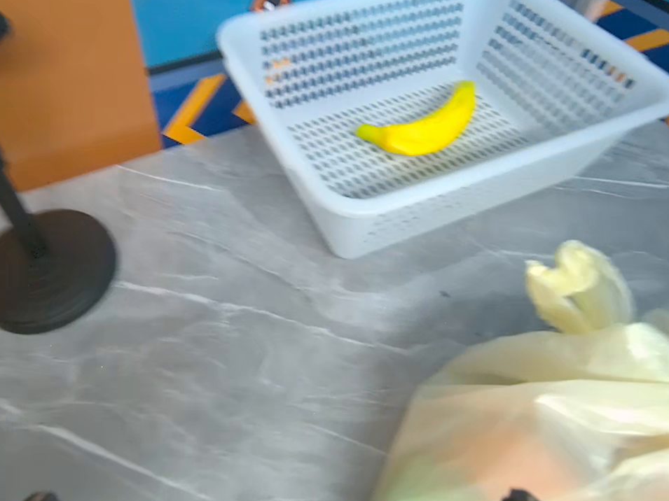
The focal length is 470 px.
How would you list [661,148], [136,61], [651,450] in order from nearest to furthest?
[651,450] < [136,61] < [661,148]

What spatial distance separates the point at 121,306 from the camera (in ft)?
1.212

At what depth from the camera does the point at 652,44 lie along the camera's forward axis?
0.651m

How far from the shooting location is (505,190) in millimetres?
444

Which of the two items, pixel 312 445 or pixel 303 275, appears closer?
pixel 312 445

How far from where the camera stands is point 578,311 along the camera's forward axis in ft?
0.943

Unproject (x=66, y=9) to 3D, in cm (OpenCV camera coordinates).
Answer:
(-22.4, -18.7, 36.7)

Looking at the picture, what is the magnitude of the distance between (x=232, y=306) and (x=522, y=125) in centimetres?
37.8

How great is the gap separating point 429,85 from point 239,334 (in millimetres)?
378

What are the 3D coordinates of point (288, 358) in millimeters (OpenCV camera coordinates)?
(-38, 78, 361)

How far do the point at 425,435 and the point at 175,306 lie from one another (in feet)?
0.704

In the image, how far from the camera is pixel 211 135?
0.528 m

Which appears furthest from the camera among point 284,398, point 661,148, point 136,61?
point 661,148

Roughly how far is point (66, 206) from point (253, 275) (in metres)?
0.196

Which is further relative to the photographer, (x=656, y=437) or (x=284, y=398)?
(x=284, y=398)

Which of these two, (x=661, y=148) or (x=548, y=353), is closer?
(x=548, y=353)

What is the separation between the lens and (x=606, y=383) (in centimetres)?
23.3

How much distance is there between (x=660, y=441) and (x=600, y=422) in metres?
0.022

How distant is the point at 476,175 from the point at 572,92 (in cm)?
23.6

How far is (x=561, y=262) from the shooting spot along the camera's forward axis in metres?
0.298

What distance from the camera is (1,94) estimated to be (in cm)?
38.0

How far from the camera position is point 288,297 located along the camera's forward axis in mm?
394

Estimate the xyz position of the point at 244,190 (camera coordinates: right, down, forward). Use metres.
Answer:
(-0.093, -0.055, 0.459)
